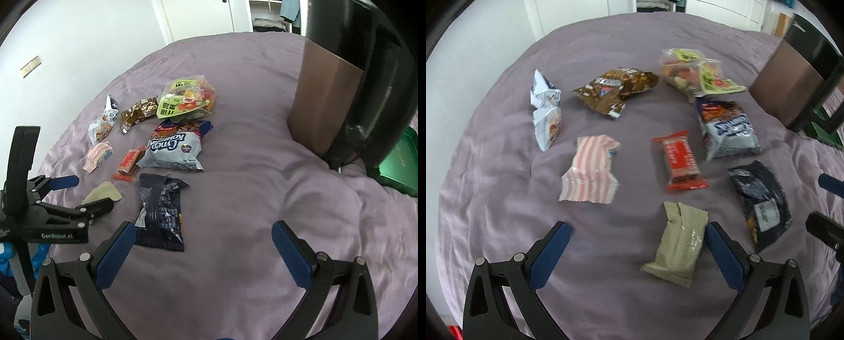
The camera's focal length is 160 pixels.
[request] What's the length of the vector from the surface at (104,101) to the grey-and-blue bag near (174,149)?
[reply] ~39.3 centimeters
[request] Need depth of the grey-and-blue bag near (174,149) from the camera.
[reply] ~17.0 centimeters
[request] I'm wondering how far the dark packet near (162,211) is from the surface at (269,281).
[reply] ~11.1 centimeters
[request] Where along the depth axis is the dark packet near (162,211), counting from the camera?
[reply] ~13.4 centimeters
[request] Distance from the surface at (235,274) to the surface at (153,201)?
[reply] ~9.5 centimeters
